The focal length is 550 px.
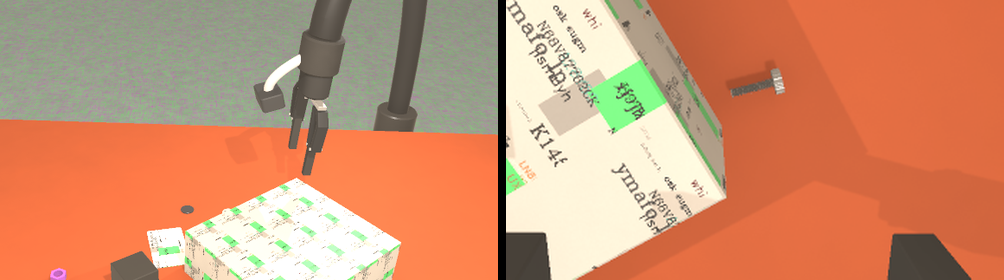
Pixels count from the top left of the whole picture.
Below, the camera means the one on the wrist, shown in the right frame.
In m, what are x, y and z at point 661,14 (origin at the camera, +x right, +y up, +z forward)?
(-0.035, 0.047, 0.202)

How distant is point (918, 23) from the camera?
0.691 feet

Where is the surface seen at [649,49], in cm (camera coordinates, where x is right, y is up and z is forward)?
(-3.0, 2.6, 15.2)

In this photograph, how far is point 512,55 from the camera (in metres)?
0.129

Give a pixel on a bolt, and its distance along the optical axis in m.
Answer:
(762, 84), 0.206 m

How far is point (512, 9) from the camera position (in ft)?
0.414

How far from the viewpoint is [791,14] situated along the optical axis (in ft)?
0.675

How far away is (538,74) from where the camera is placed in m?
0.131

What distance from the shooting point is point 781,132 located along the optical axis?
0.219m

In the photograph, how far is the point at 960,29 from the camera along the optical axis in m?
0.212

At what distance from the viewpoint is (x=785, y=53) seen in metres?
0.210
